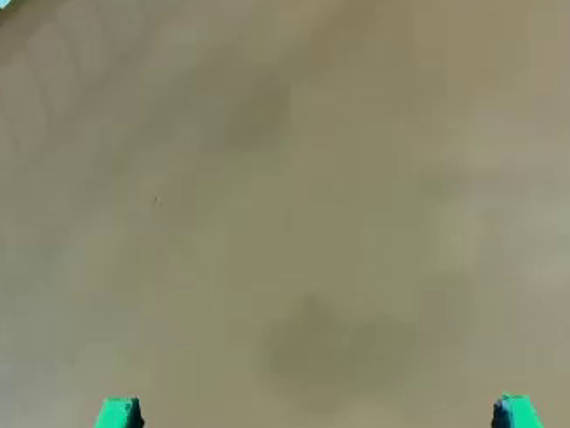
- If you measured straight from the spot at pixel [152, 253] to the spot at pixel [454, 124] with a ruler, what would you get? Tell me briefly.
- Straight line: 0.168 m.
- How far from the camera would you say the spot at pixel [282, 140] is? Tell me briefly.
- Close to 0.313 m.
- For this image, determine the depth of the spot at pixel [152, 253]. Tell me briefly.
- It's roughly 0.297 m from the lens.
